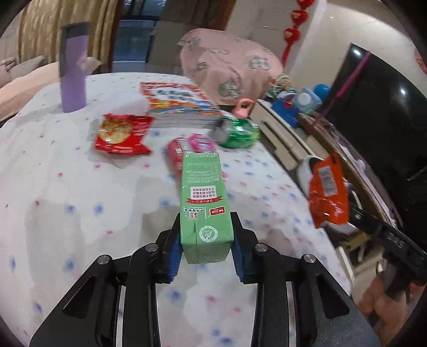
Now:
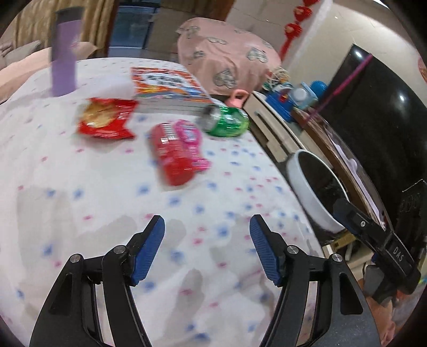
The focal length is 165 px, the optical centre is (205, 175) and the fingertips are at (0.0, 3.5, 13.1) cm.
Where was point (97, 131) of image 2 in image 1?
[114, 147]
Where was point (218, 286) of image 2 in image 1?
[241, 291]
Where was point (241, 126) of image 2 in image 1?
[252, 137]
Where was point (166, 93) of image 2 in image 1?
[178, 108]
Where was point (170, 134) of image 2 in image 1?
[186, 148]
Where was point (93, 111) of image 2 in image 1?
[109, 127]
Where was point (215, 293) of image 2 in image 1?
[238, 299]
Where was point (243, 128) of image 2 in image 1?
[254, 139]
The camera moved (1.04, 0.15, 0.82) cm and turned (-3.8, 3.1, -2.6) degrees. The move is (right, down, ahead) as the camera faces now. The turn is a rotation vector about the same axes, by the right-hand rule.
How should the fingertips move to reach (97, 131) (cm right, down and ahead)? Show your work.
In image 1: (114, 147)
Lens distortion: too large to triangulate
Depth by eye ~ 17.2 cm
Right of the camera ~ -13.8 cm
Down from the camera ~ -5.6 cm
Offset = (right, down, depth) - fingertips = (-13.8, -5.6, 17.2) - (0.0, 3.5, 13.1) = (-13.8, -9.1, 4.1) cm
Is that point where the fingertips would close? no
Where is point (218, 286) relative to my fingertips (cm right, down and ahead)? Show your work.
In image 1: (241, 291)
Lens distortion: too large to triangulate
Depth by eye ~ 13.7 cm
Right of the camera ~ 1.2 cm
Down from the camera ~ 11.0 cm
Offset = (right, down, depth) - fingertips = (1.2, 11.0, 13.7) - (0.0, 3.5, 13.1) = (1.2, 7.5, 0.6) cm
Is that point where the fingertips would close? no
